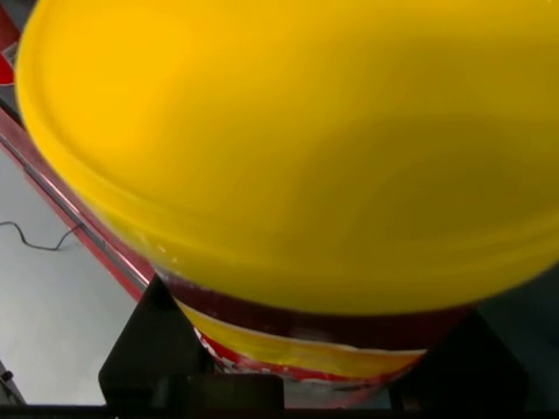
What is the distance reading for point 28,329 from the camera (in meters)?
1.208

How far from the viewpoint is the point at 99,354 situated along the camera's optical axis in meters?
1.147

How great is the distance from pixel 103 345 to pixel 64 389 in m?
0.160

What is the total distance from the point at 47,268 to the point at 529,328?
143.8 cm

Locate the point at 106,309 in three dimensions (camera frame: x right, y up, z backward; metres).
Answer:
(-0.562, -0.324, -1.215)

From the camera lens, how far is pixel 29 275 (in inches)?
51.27

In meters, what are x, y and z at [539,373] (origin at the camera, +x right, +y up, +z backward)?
(0.169, -0.107, -0.258)

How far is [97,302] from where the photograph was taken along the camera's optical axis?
1229 mm

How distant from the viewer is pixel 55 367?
1.145 meters

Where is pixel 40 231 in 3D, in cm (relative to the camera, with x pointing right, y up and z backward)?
(-88.7, -8.0, -137.2)

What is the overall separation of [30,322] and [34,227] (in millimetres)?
363

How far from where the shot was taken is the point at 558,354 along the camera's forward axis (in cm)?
26.5

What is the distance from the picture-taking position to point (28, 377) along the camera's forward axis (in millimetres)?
1134

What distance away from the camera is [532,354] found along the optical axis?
10.44 inches

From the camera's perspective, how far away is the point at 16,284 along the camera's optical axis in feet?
4.232

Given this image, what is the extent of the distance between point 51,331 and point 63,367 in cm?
13.0
